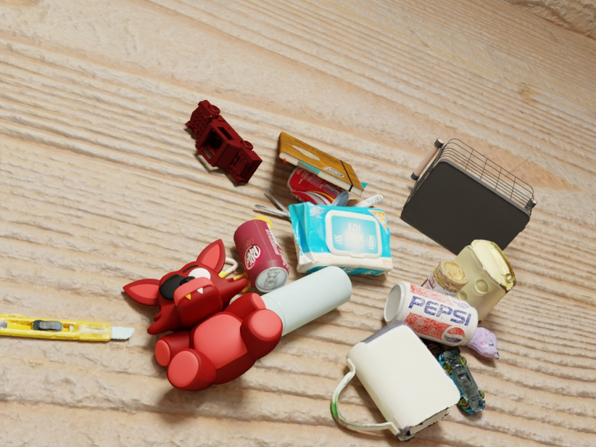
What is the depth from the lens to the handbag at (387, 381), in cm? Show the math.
Edge pixels: (337, 423), (431, 353)
True size across the view ≈ 17.0 cm
Apparent size = √((431 - 337)² + (423 - 353)²) = 117 px
Focal length ≈ 670 px
Distance = focal length · true size / apparent size = 670 · 17.0 / 117 = 97.4 cm
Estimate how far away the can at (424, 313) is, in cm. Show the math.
Edge pixels: (385, 300), (475, 329)
True size across the view ≈ 15.4 cm
Apparent size = √((475 - 385)² + (329 - 300)²) = 95 px
Distance = focal length · true size / apparent size = 670 · 15.4 / 95 = 108.6 cm
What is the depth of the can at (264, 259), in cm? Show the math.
Edge pixels: (246, 221), (275, 289)
True size across the view ≈ 11.5 cm
Apparent size = √((275 - 246)² + (289 - 221)²) = 74 px
Distance = focal length · true size / apparent size = 670 · 11.5 / 74 = 104.1 cm
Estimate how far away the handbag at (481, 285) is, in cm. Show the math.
Edge pixels: (457, 297), (503, 251)
True size across the view ≈ 11.7 cm
Apparent size = √((503 - 457)² + (297 - 251)²) = 65 px
Distance = focal length · true size / apparent size = 670 · 11.7 / 65 = 120.6 cm
